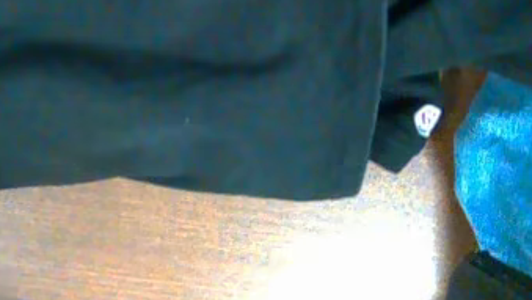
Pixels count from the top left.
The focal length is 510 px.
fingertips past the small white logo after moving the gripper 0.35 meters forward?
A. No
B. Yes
B

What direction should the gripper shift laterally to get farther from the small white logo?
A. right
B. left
B

